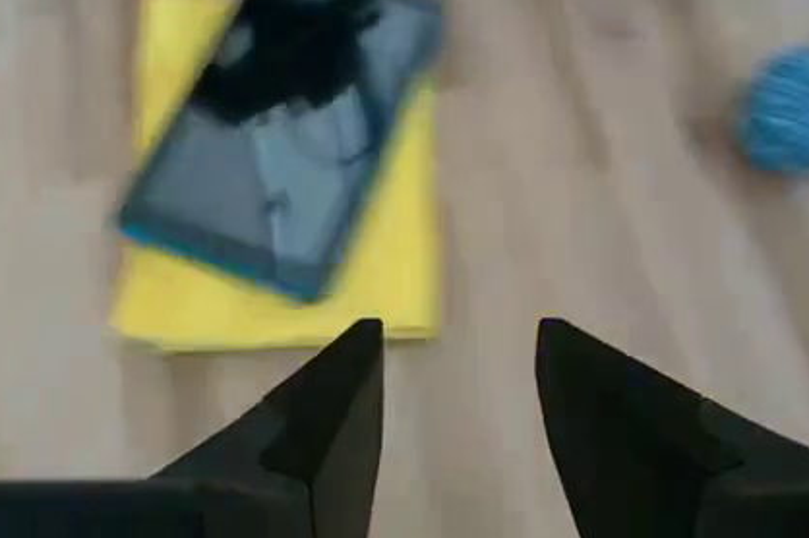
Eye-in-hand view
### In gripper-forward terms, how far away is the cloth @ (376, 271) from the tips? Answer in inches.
Approximately 6.9 in.

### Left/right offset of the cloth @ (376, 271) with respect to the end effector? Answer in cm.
Left by 2.7 cm.

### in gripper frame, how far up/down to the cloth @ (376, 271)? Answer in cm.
Down by 6.1 cm.

